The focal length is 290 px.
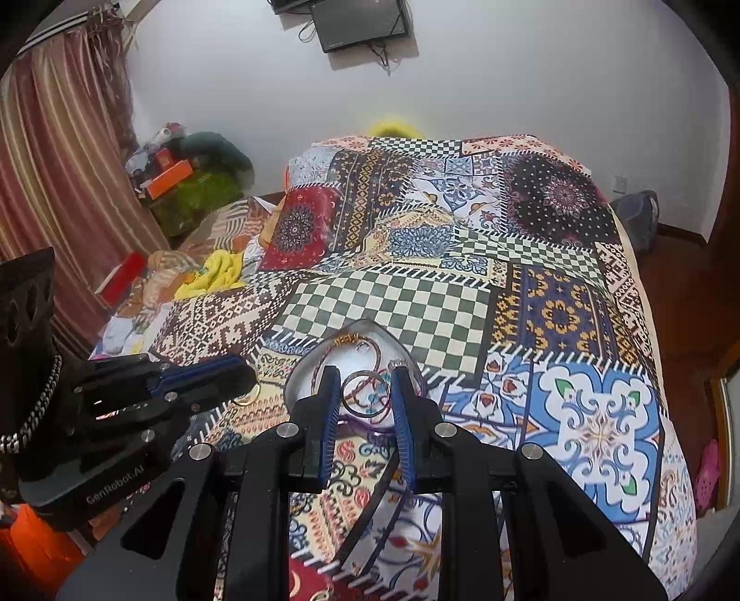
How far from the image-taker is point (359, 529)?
0.453 feet

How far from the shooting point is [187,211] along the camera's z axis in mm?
1345

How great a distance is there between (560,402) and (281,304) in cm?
29.2

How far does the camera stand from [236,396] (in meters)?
0.133

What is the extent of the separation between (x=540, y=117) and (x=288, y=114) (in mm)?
1251

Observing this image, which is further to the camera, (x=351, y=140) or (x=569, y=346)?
(x=351, y=140)

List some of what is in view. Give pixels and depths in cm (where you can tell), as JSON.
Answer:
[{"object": "thin metal bangle", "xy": [366, 392]}, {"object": "box", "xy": [301, 378], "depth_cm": 21.0}]

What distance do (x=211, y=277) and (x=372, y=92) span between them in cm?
111.4

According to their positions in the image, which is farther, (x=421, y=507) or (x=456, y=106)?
(x=456, y=106)

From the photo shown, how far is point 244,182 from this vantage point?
5.359 ft

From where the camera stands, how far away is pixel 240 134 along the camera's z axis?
4.468 feet

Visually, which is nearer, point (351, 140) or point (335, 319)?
point (335, 319)

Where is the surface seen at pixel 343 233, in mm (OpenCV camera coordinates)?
(-35, -143, 555)

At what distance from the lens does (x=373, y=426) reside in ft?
0.560

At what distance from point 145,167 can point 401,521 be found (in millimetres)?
2018

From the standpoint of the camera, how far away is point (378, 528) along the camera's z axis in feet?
0.453

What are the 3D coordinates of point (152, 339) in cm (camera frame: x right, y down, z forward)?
(-33.6, 5.4, 37.0)

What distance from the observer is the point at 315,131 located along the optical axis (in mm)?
1284
